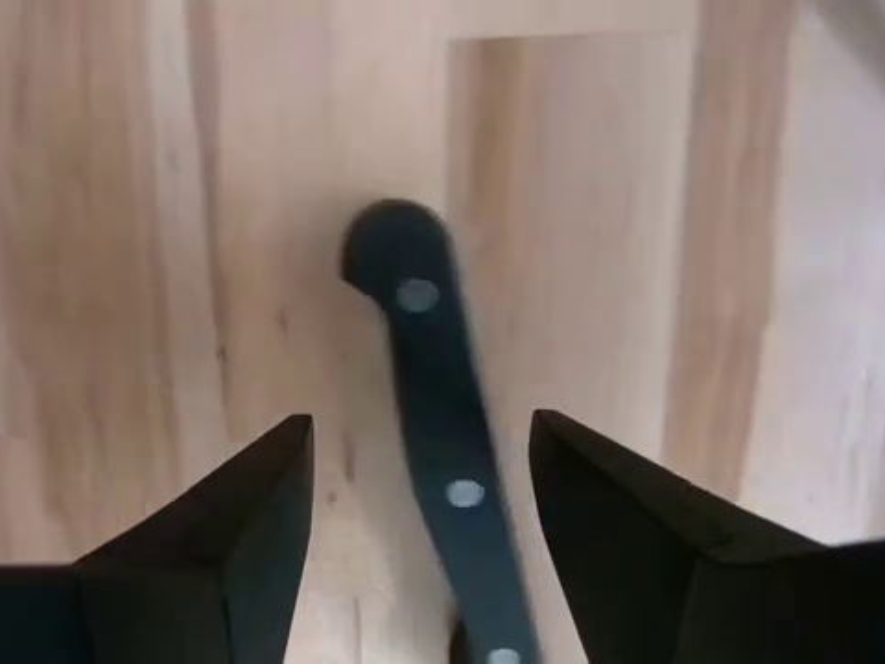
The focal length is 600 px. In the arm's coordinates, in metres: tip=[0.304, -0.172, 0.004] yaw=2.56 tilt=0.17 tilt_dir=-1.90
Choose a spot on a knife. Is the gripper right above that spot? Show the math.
Knife: at (445, 443)
Where the gripper would land: (418, 418)
Offset right in the picture ≈ 0.005 m
Offset up in the picture ≈ -0.005 m
Picture right, in the arm's axes = (cos(yaw), sin(yaw)) = (cos(2.56), sin(2.56)) = (-0.836, 0.549)
Picture up, in the arm's axes = (-sin(yaw), cos(yaw)) = (-0.549, -0.836)
Move = offset right × picture right + offset up × picture up = 0.005 × (-0.836, 0.549) + (-0.005) × (-0.549, -0.836) = (-0.001, 0.007) m
Goal = tip + move = (0.304, -0.172) + (-0.001, 0.007) = (0.303, -0.165) m
Length of the move = √((-0.001)² + 0.007²) = 0.007 m
Lined up (within 0.02 m)? 0.007 < 0.02, so yes
